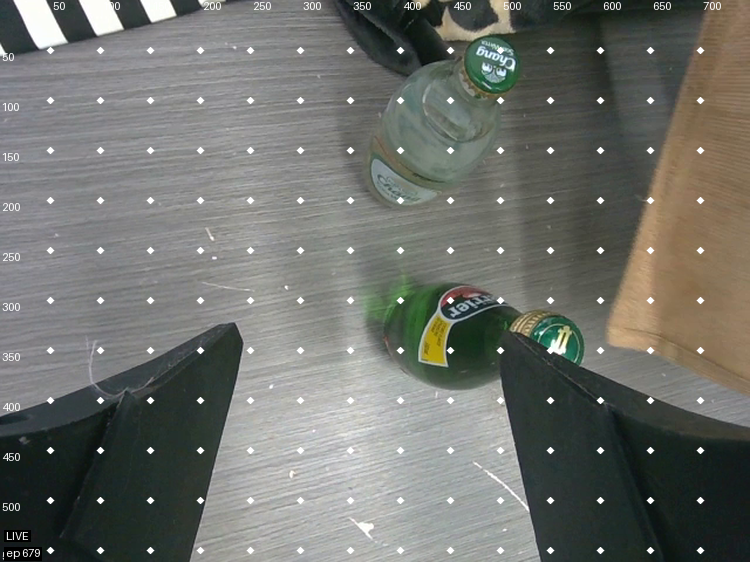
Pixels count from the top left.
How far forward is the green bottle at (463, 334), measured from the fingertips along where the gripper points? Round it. 4 centimetres.
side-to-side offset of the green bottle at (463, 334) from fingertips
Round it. Right: 5 centimetres.
